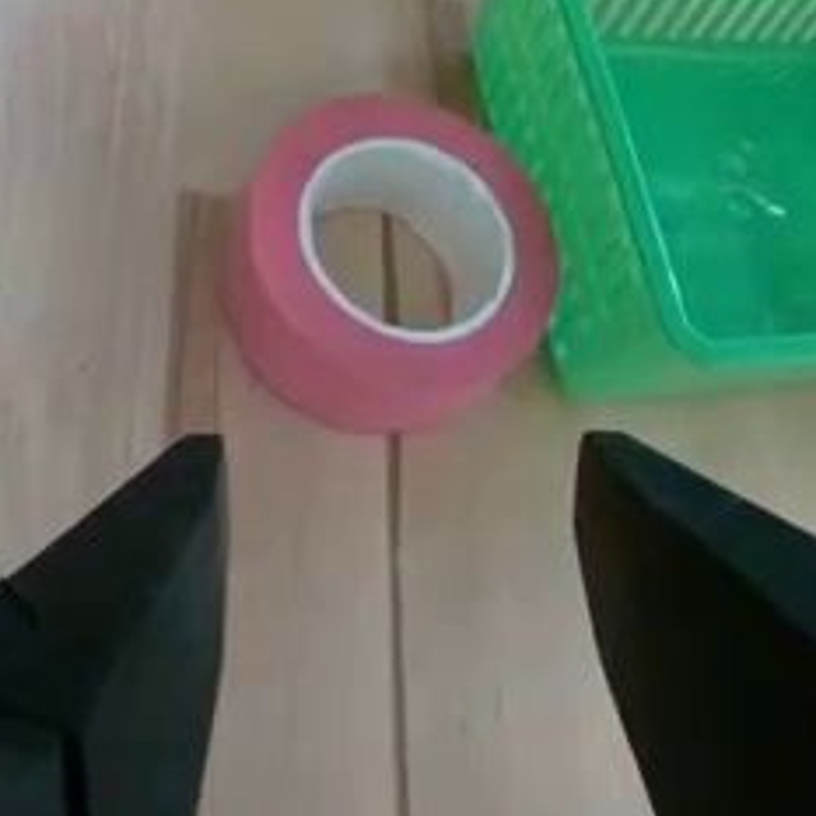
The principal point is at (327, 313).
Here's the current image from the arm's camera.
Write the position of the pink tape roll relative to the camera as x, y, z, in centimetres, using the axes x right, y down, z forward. 1.1, -2.9, 22.1
